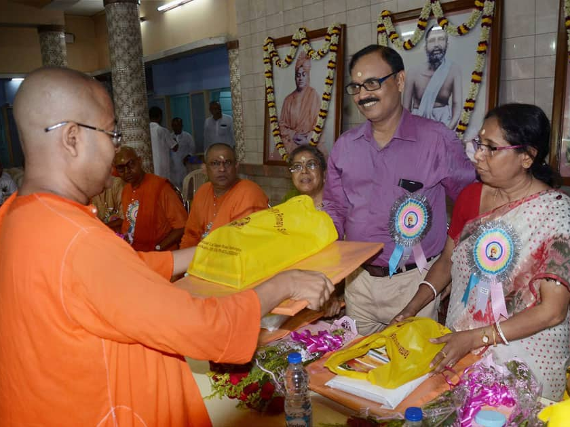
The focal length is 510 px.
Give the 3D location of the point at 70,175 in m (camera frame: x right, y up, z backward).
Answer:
(-0.55, 0.10, -1.32)

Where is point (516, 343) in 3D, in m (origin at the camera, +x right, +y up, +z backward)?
(0.90, -0.51, -2.01)

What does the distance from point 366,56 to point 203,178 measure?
12.7 feet

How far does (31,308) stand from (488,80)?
12.6 ft

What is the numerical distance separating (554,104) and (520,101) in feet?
0.92

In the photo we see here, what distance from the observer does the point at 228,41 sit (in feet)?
28.9

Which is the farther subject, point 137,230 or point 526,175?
point 137,230

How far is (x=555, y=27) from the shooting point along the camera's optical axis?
12.3 ft

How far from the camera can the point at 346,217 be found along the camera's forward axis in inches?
113

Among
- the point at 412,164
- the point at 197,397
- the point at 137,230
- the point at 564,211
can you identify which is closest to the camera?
the point at 197,397

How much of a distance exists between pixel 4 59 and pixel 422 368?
561 inches

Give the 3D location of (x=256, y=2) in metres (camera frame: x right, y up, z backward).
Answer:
(-0.34, 2.53, -6.16)

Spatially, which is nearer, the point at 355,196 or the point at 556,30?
the point at 355,196

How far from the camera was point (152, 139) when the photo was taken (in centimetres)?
935

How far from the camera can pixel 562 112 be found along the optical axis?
3771 mm

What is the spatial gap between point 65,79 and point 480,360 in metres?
1.70

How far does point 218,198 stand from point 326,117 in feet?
6.72

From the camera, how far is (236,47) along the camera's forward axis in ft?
26.5

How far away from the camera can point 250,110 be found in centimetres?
662

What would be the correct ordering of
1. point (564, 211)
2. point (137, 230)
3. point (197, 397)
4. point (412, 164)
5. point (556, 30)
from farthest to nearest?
point (137, 230)
point (556, 30)
point (412, 164)
point (564, 211)
point (197, 397)

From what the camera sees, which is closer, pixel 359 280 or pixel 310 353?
pixel 310 353

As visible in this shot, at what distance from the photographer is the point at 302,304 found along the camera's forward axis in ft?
4.64

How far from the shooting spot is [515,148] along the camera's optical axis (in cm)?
208
